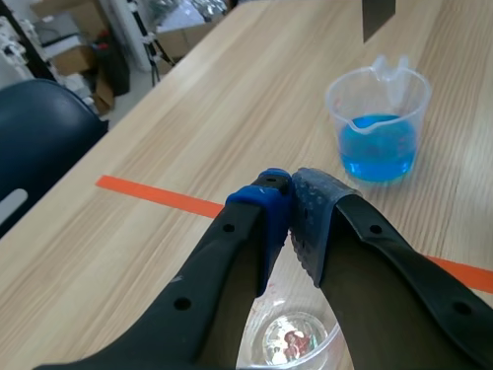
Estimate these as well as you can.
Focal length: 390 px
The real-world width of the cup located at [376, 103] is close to 8.2cm.
